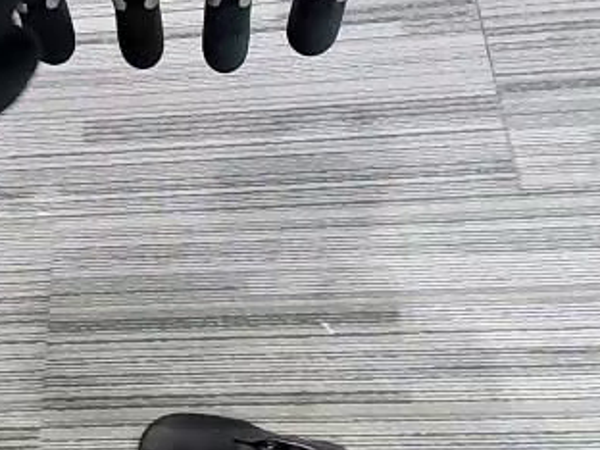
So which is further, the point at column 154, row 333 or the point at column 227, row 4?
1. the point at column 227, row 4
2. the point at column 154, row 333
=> 2.
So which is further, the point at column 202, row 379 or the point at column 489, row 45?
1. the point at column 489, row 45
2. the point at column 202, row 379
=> 1.
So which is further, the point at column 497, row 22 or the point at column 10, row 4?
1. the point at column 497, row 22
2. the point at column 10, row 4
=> 1.
